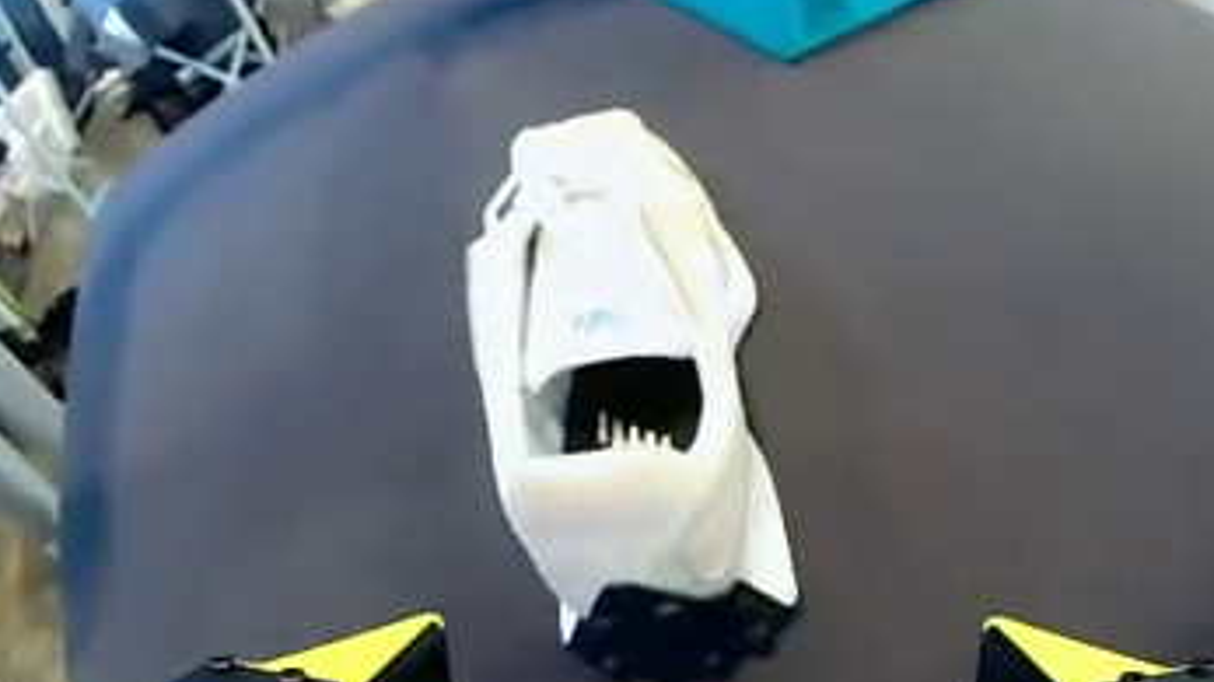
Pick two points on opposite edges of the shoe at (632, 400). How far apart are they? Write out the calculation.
Actual size ≈ 8.5 cm
Opposite edges: (489, 419), (739, 386)
Apparent size = √((739 - 489)² + (419 - 386)²) = 252 px
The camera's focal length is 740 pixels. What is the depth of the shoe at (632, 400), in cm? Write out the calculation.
Depth = focal length × actual size / apparent size = 740 × 8.5 / 252 = 25.0 cm
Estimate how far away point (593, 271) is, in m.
0.268
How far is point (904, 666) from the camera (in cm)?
25.2
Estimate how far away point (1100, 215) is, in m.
0.358
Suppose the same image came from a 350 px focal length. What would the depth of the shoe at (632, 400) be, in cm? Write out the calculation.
Depth = focal length × actual size / apparent size = 350 × 8.5 / 252 = 11.8 cm
